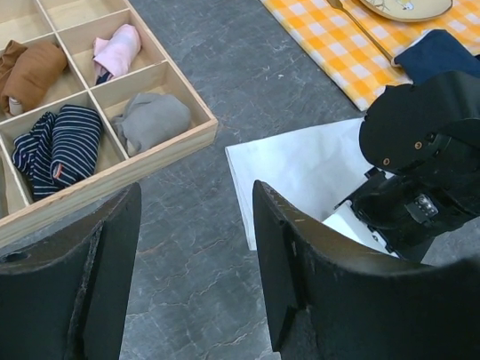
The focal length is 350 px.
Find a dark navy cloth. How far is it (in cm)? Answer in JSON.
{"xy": [56, 155], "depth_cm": 36.0}
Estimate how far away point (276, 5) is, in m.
0.596
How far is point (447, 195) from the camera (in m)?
0.245
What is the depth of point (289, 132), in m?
0.471
